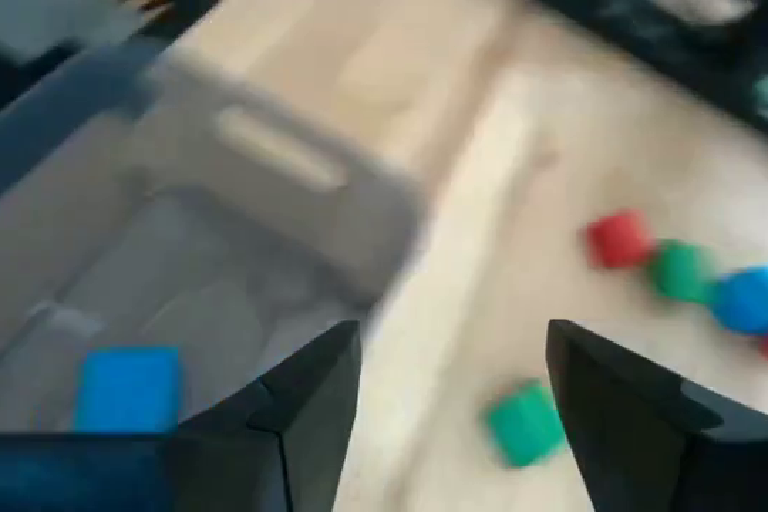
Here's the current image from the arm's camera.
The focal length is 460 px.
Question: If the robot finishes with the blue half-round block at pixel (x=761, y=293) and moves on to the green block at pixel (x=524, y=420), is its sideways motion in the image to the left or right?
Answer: left

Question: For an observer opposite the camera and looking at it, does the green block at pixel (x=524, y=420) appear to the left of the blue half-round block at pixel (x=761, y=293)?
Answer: no

